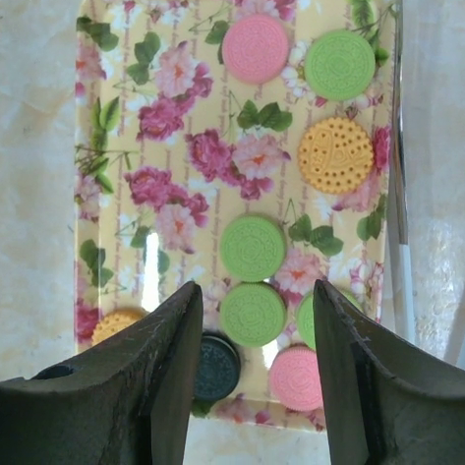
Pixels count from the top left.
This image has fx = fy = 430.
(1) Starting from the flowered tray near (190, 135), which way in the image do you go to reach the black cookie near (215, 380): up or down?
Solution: down
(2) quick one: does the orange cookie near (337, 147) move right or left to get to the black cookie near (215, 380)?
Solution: left
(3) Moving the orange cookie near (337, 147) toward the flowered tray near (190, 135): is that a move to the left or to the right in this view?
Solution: left
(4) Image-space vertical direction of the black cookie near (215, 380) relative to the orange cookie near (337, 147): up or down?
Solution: down
